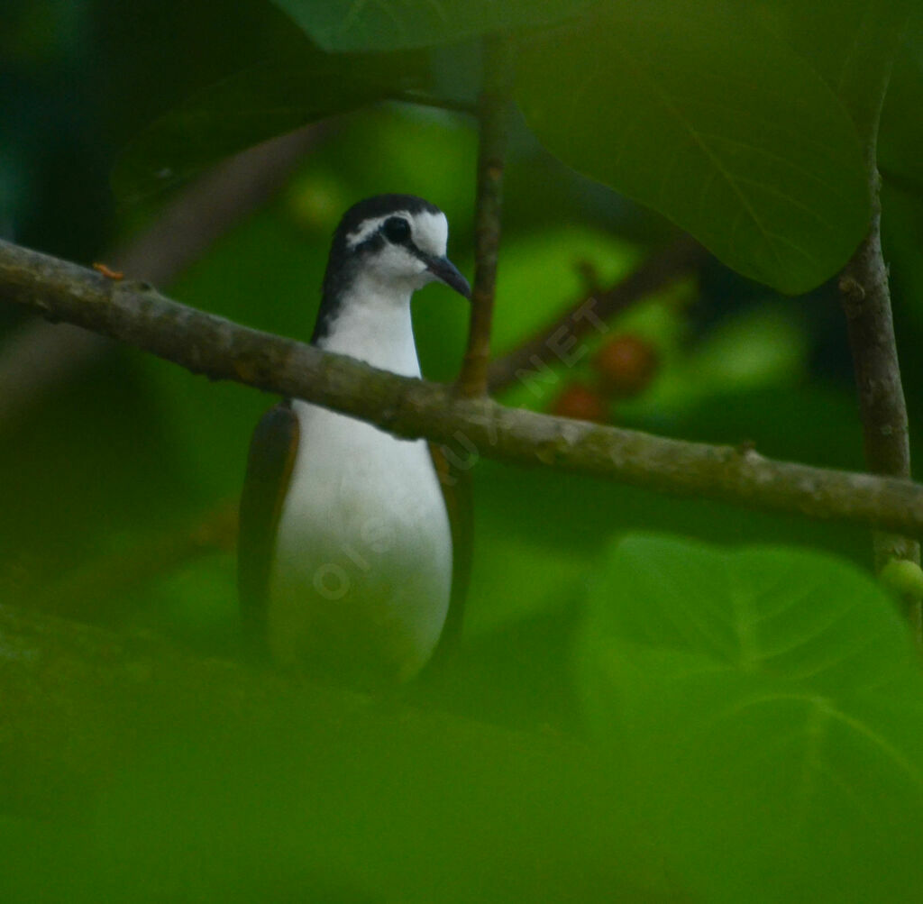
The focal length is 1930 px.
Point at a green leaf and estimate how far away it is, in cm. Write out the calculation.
Location: (708, 138)
Edge pixels: (534, 43), (866, 226)
Apparent span = √((866 − 534)² + (226 − 43)²) = 379 px
Real span ≈ 12.9 cm
Depth = focal length × real span ÷ apparent span = 1930 × 12.9 ÷ 379 = 65.7 cm
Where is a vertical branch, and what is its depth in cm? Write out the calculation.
Location: (488, 207)
Edge pixels: (474, 396), (502, 35)
Apparent span = √((502 − 474)² + (396 − 35)²) = 362 px
Real span ≈ 12.1 cm
Depth = focal length × real span ÷ apparent span = 1930 × 12.1 ÷ 362 = 64.5 cm
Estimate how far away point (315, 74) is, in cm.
68.5
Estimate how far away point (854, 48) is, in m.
0.657
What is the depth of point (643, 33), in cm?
63.5
